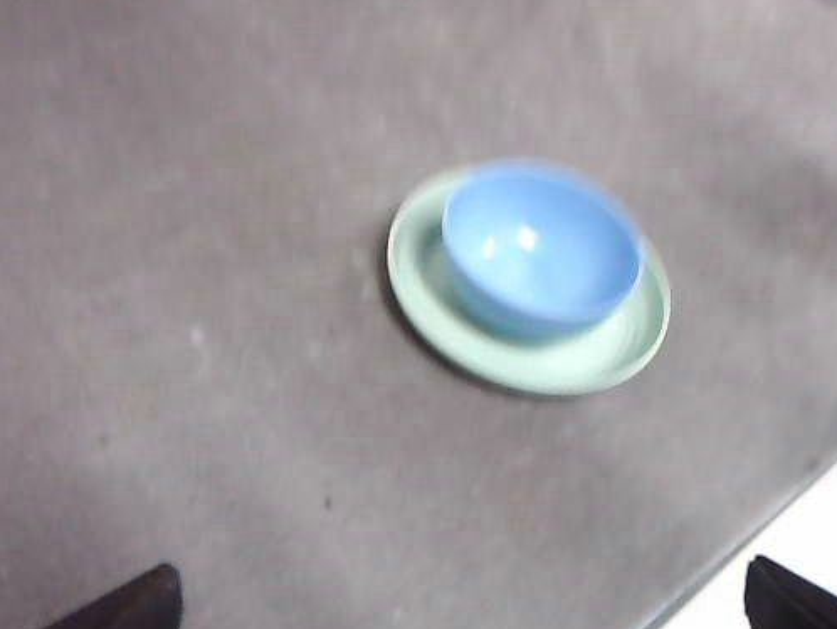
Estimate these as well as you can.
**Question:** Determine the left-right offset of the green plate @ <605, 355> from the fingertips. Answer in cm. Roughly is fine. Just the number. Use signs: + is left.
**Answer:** -9

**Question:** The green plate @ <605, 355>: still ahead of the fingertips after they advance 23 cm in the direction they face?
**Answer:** Yes

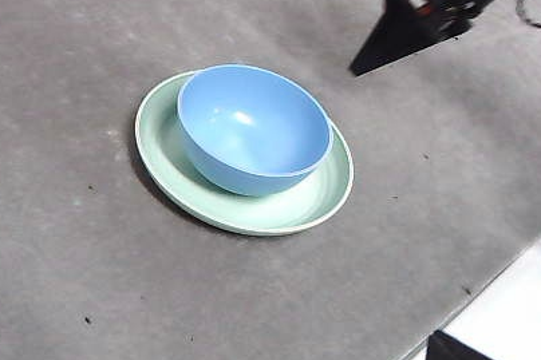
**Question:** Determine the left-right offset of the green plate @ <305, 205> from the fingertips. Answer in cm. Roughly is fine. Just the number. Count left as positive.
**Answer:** -9

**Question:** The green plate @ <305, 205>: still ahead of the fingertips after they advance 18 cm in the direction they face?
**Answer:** Yes

